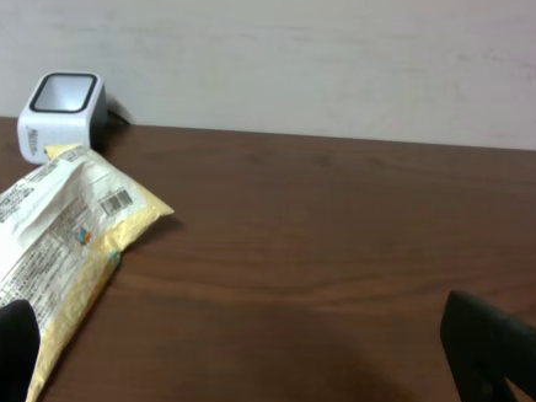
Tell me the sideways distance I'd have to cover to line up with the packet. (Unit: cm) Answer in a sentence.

I'd say 13.7 cm to the left.

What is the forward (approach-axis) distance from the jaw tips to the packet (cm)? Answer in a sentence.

I'd say 15.8 cm.

